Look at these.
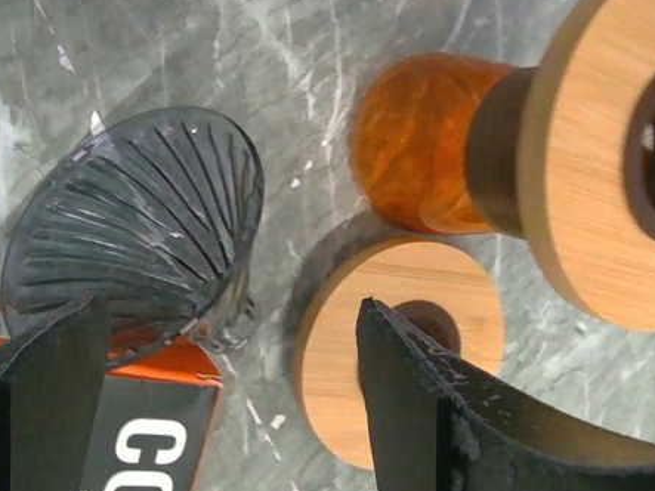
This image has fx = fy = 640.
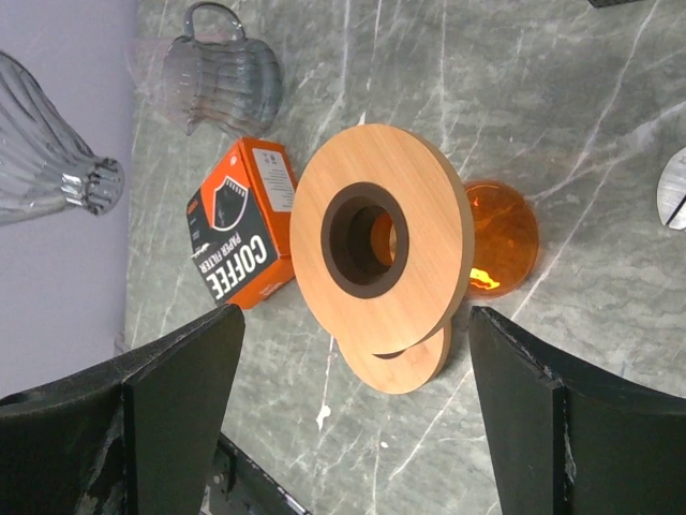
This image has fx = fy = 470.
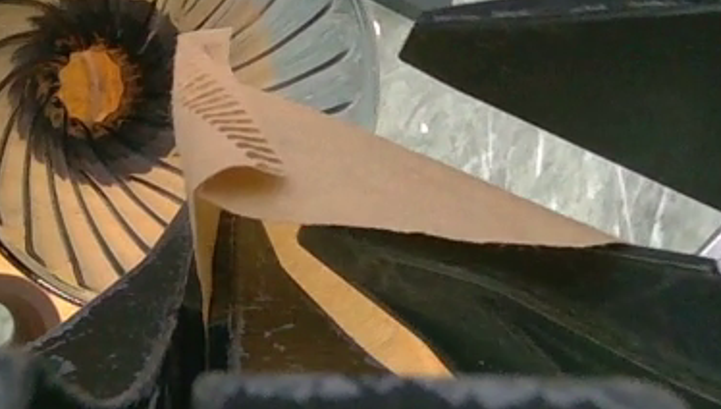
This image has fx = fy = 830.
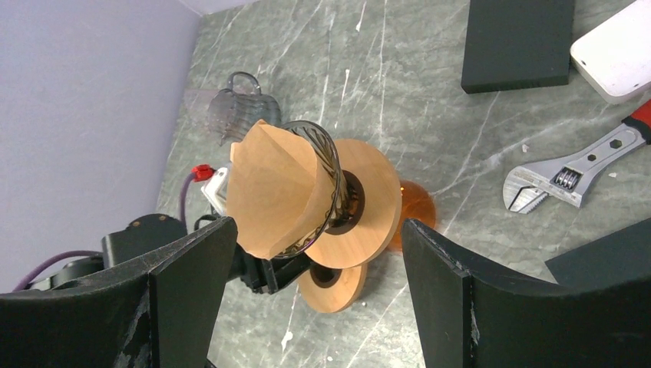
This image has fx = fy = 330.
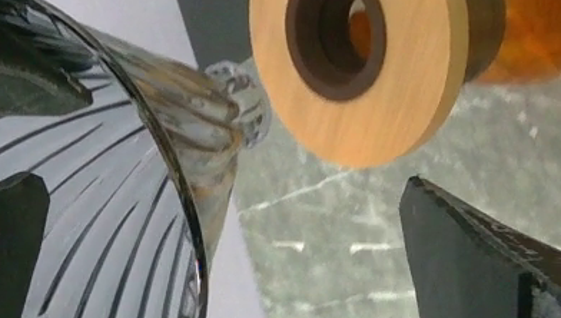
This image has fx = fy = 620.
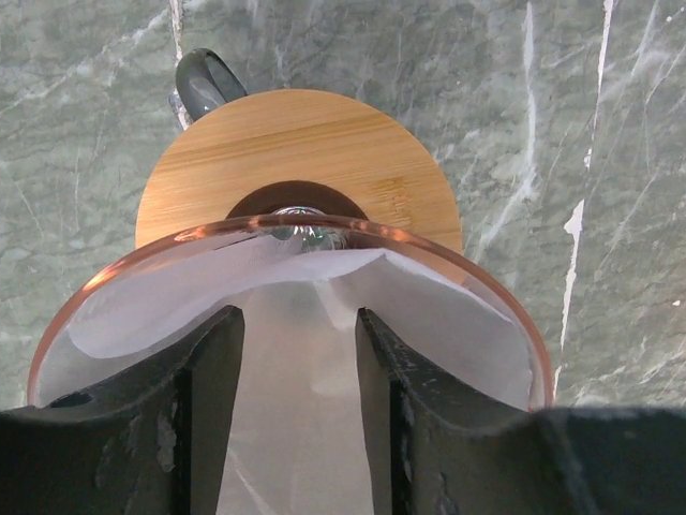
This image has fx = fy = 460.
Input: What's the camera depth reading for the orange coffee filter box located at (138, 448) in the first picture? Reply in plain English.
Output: Estimated at 237 millimetres.
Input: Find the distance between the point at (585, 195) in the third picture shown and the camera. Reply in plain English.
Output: 586 millimetres or so.
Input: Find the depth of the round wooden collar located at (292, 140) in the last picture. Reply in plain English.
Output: About 155 millimetres.
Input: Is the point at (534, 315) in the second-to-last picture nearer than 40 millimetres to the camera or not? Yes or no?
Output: no
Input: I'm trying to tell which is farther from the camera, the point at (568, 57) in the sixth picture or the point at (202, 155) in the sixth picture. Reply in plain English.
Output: The point at (568, 57) in the sixth picture lies farther out.
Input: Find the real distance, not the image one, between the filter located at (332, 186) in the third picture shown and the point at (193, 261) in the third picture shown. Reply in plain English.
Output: Just about 27 millimetres.
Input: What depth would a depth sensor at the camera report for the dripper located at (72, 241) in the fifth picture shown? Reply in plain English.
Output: Approximately 197 millimetres.
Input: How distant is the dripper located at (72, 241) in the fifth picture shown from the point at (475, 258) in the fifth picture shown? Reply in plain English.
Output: approx 136 millimetres
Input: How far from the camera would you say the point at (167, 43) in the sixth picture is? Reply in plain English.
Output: About 239 millimetres from the camera.
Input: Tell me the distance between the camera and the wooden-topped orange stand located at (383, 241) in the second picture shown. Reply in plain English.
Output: I'd estimate 270 millimetres.
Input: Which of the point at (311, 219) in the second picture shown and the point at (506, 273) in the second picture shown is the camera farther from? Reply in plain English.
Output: My answer is the point at (506, 273) in the second picture shown.
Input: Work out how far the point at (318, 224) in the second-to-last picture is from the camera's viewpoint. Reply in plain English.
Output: Looks like 540 millimetres.
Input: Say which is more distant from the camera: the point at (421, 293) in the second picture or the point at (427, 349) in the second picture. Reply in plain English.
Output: It would be the point at (427, 349) in the second picture.
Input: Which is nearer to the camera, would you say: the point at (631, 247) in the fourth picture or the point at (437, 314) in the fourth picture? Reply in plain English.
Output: Should be the point at (437, 314) in the fourth picture.
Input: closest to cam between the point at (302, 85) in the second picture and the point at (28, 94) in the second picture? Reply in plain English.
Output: Closer: the point at (28, 94) in the second picture
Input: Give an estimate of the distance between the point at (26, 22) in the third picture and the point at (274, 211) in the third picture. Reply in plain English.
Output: Around 116 millimetres.
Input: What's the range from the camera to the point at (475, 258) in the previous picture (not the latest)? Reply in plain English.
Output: That's 105 millimetres.
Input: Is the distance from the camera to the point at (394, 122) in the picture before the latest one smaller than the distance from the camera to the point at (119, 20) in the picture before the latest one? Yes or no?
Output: yes
